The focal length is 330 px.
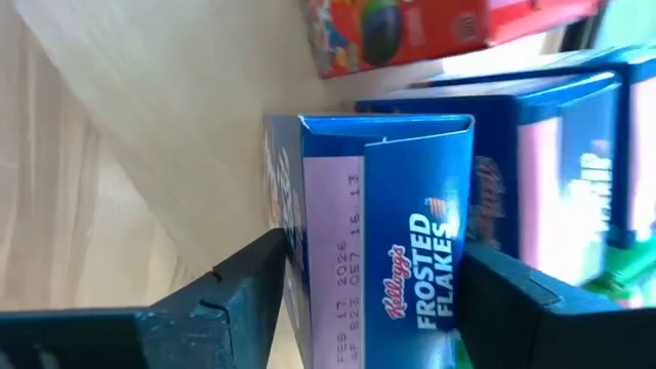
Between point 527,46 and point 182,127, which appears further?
point 527,46

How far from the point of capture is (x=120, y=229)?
0.208 metres

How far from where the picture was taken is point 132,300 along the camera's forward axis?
0.219 metres

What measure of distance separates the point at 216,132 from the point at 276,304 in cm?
11.7

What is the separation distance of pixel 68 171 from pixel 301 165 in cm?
19.0

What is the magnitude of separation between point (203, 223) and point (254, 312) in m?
0.125

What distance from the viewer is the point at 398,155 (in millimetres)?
71

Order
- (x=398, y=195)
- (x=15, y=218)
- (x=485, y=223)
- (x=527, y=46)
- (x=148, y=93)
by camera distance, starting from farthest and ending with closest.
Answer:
(x=527, y=46) > (x=15, y=218) > (x=148, y=93) > (x=485, y=223) > (x=398, y=195)

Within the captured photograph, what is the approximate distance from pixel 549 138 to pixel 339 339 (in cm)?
8.0

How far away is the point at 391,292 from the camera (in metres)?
0.078

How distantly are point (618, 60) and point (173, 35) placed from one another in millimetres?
182

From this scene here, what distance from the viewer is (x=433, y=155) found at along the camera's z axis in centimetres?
7.2

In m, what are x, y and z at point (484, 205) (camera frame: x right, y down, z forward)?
(0.049, 0.007, 0.109)

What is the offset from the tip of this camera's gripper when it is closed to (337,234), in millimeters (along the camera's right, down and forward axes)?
(-10, -8, -35)

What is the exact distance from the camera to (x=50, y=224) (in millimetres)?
193

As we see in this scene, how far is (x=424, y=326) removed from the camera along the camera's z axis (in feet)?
0.266

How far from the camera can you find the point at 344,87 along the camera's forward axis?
0.199 metres

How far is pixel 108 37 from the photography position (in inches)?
5.90

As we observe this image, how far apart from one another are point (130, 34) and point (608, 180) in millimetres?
204

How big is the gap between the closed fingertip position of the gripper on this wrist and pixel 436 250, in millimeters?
35

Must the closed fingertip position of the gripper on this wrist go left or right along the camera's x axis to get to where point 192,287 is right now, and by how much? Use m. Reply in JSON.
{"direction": "left", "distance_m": 0.039}

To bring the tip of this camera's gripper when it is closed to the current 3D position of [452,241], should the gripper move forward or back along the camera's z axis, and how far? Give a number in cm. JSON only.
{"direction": "back", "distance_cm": 3.2}

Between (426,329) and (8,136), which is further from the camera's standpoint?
(8,136)

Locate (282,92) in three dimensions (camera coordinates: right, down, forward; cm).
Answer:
(-2.9, -5.2, 18.6)

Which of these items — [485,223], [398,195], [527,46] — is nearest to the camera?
[398,195]

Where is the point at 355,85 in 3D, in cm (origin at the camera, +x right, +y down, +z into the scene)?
(1.3, -6.0, 20.2)

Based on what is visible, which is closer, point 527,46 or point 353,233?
point 353,233
